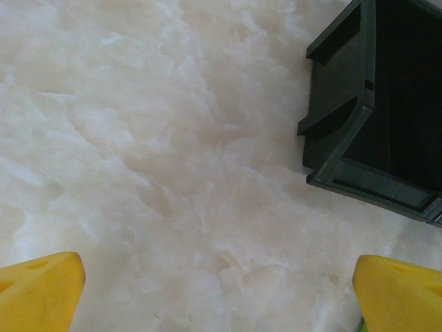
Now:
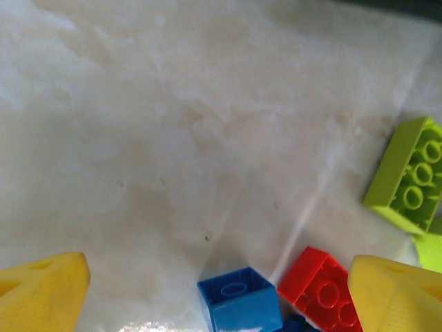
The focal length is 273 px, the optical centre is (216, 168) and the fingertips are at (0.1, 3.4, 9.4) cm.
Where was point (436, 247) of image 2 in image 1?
out of view
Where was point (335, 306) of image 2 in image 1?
out of view
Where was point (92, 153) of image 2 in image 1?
[141, 286]
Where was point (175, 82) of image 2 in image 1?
[213, 235]
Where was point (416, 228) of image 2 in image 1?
out of view
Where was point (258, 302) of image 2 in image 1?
out of view
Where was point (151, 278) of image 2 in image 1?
out of view
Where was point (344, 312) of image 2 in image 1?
out of view
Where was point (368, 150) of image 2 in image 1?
[354, 308]
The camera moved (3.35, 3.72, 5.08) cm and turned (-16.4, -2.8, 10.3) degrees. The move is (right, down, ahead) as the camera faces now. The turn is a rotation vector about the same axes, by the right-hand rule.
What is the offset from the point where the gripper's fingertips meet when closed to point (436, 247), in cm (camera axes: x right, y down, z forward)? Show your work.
In image 1: out of view, so can't triangulate
Depth ≈ 16.4 cm
Right of the camera ≈ 13.4 cm
Down from the camera ≈ 4.9 cm
From the fingertips = (right, down, depth) - fingertips = (13.4, 4.9, 16.4) - (0.1, 3.4, 9.4) = (13.3, 1.5, 7.0) cm
Would closing now pinch that exact spot? no
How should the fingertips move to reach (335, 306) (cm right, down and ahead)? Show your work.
In image 1: out of view, so can't triangulate
Depth ≈ 14.3 cm
Right of the camera ≈ 6.3 cm
Down from the camera ≈ 7.4 cm
From the fingertips = (right, down, depth) - fingertips = (6.3, 7.4, 14.3) - (0.1, 3.4, 9.4) = (6.2, 4.0, 4.9) cm
Would closing now pinch that exact spot? no
